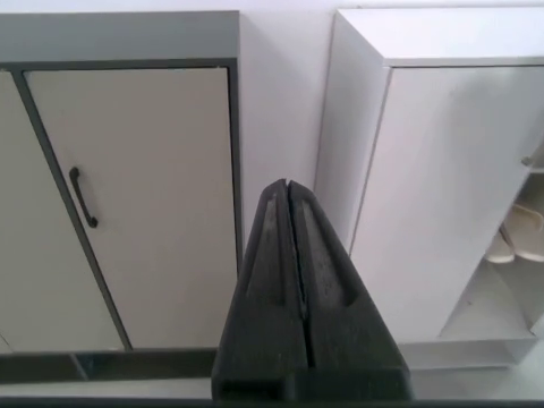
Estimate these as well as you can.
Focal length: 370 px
Question: Report the depth value at the dark cabinet at (x=122, y=194). I need it in centimeters. Just the number.
Answer: 54.1

Question: I want to know how far the white cabinet at (x=462, y=204) is from the camera. I need it in centimeters. Just the number.
Answer: 59.5

Question: Compute the depth of point (x=167, y=47) in camera coordinates. I need it in centimeters. Just the number.
Answer: 45.8

